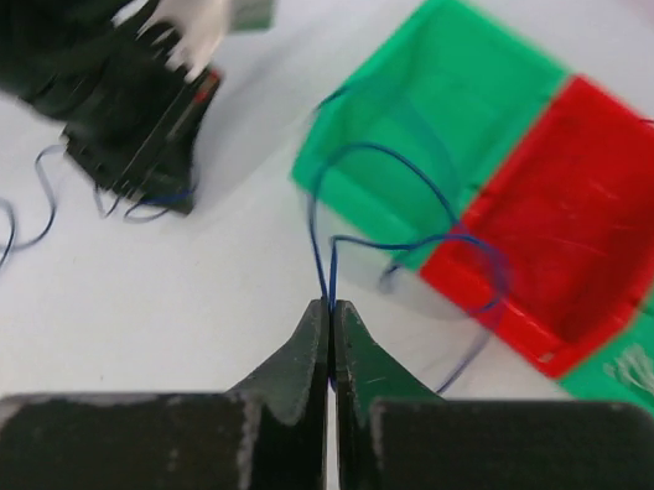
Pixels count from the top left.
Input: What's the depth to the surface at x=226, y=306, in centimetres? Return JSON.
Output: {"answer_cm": 37.4}
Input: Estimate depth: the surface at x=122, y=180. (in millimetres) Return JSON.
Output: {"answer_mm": 293}
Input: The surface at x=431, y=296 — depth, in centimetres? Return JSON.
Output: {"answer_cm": 37.6}
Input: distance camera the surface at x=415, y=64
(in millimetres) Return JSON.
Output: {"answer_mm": 407}
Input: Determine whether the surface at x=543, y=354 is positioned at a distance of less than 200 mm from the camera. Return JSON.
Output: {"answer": false}
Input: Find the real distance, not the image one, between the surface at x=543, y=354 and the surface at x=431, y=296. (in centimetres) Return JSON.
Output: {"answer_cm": 9.1}
